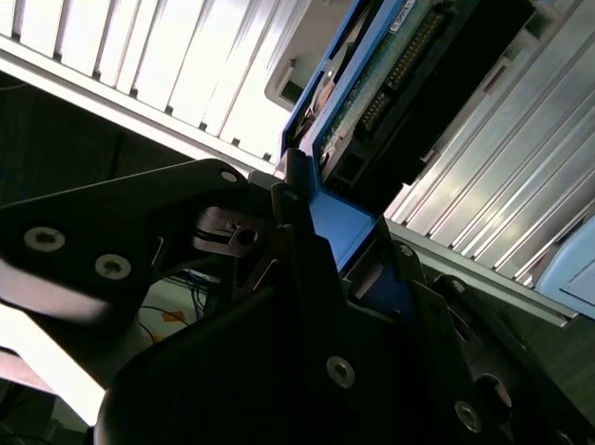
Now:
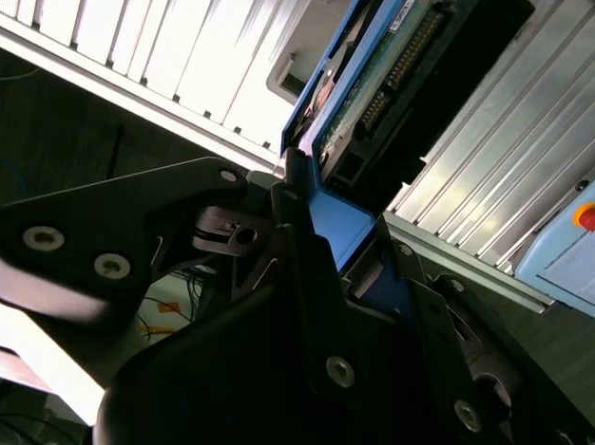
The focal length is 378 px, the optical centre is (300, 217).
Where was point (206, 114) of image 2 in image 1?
[202, 126]
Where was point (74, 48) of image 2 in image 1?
[58, 60]
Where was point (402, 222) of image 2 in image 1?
[413, 235]
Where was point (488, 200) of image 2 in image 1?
[506, 209]
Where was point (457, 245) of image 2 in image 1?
[473, 257]
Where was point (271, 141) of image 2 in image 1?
[271, 153]
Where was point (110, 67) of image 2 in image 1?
[97, 79]
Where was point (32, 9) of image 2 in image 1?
[11, 19]
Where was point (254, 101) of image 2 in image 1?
[252, 111]
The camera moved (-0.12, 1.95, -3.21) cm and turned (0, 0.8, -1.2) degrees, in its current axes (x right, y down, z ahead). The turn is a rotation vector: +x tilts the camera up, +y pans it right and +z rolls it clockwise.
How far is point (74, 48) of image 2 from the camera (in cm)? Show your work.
Match in image 1: (58, 60)
Lens distortion: small
With the camera's turn undone = (58, 60) rotated by (0, -0.8, 1.2) degrees = (54, 53)
Parallax in x = 54 - 74 = -20 px
Pixels from centre = 54 - 300 = -246 px
Depth = (focal length * move right - pixels from centre * move ahead) / parallax = (378 * (-0.12) - (-246) * (-3.21)) / (-20) = (-45.36 - 789.66) / (-20) = -835.02 / (-20) = 41.8 cm
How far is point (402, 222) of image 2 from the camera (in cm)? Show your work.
Match in image 1: (413, 235)
Lens distortion: small
With the camera's turn undone = (413, 235) rotated by (0, -0.8, 1.2) degrees = (407, 237)
Parallax in y = 237 - 222 = 15 px
Pixels from centre = 237 - 217 = 20 px
Depth = (focal length * move down - pixels from centre * move ahead) / parallax = (378 * 1.95 - 20 * (-3.21)) / 15 = (737.1 - (-64.2)) / 15 = 801.3 / 15 = 53.4 cm
